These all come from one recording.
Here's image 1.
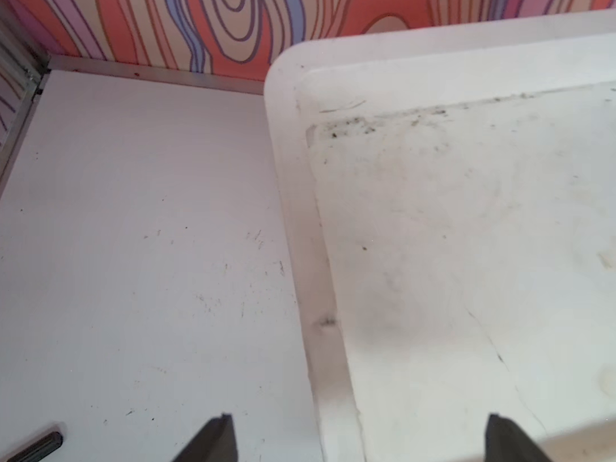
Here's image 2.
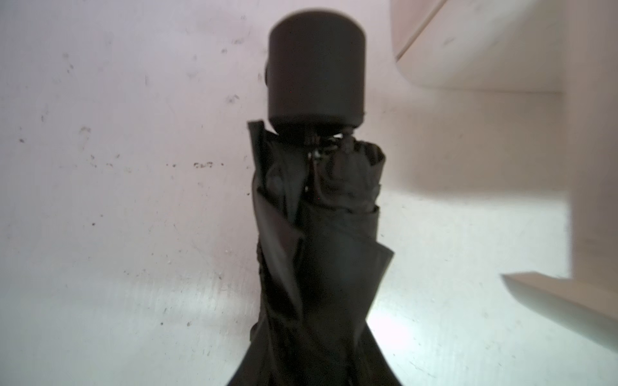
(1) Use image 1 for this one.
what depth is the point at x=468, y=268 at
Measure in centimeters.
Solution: 17.3 cm
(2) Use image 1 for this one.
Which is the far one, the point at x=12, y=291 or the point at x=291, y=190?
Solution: the point at x=12, y=291
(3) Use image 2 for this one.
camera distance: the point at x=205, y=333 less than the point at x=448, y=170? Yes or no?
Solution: yes
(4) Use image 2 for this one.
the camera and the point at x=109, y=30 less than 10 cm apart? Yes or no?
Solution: no
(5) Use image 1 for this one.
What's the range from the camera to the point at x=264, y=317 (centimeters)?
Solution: 40.8 cm
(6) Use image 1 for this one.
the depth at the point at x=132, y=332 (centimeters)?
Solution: 40.8 cm
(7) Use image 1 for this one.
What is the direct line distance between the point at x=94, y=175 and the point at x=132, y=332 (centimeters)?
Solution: 17.6 cm
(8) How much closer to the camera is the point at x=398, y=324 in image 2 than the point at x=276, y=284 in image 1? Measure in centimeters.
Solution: 27.0 cm
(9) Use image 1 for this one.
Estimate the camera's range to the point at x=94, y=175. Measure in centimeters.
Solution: 46.5 cm
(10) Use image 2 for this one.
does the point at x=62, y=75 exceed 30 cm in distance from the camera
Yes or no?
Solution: no
